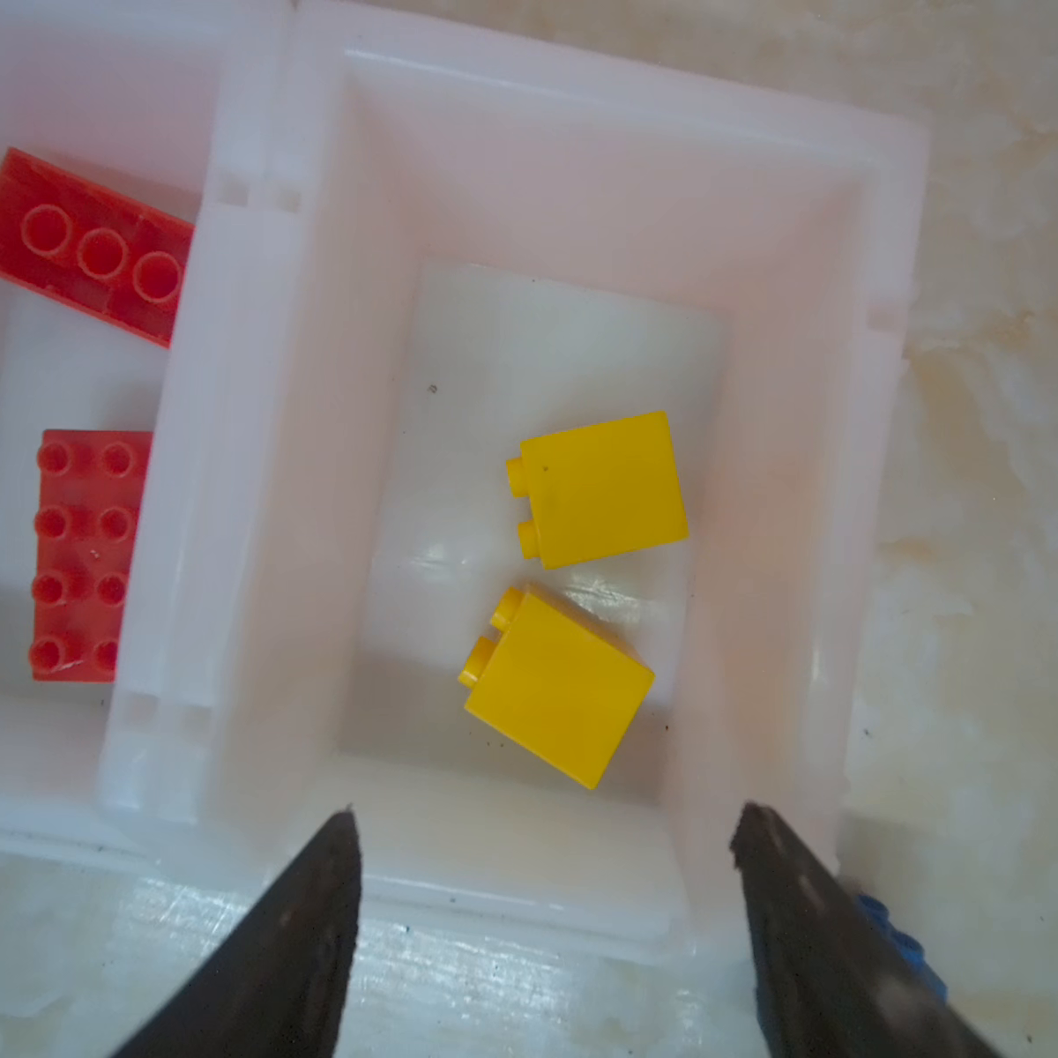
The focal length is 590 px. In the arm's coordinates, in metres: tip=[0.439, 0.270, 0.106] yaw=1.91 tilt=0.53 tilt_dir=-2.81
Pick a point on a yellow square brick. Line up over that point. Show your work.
Yellow square brick: pixel (562, 685)
Spot straight below the gripper: (540, 735)
Error right in the picture ≈ 0.005 m
Error up in the picture ≈ 0.012 m
Picture right, in the arm's axes = (cos(yaw), sin(yaw)) = (cos(1.91), sin(1.91)) = (-0.333, 0.943)
Picture up, in the arm's axes = (-sin(yaw), cos(yaw)) = (-0.943, -0.333)
Move = error right × picture right + error up × picture up = 0.005 × (-0.333, 0.943) + 0.012 × (-0.943, -0.333) = (-0.013, 0.001) m
Target = tip + move = (0.439, 0.270) + (-0.013, 0.001) = (0.426, 0.271) m
Length of the move = √((-0.013)² + 0.001²) = 0.013 m
Lined up already (within 0.02 m)? 0.013 < 0.02, so yes
